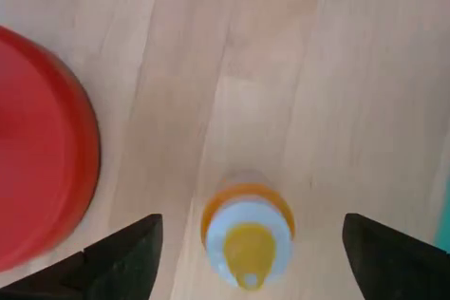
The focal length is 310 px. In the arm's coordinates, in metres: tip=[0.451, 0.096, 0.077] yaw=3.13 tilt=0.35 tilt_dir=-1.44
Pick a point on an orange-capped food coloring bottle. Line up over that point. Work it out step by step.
Orange-capped food coloring bottle: at (248, 236)
Where the gripper would land: (257, 227)
Gap right in the picture ≈ -0.003 m
Gap up in the picture ≈ 0.003 m
Picture right, in the arm's axes = (cos(yaw), sin(yaw)) = (cos(3.13), sin(3.13)) = (-1.000, 0.012)
Picture up, in the arm's axes = (-sin(yaw), cos(yaw)) = (-0.012, -1.000)
Move = gap right × picture right + gap up × picture up = -0.003 × (-1.000, 0.012) + 0.003 × (-0.012, -1.000) = (0.003, -0.003) m
Target = tip + move = (0.451, 0.096) + (0.003, -0.003) = (0.454, 0.093) m
Distance to move = √(0.003² + (-0.003)²) = 0.004 m
Already lined up (within 0.02 m)? 0.004 < 0.02, so yes
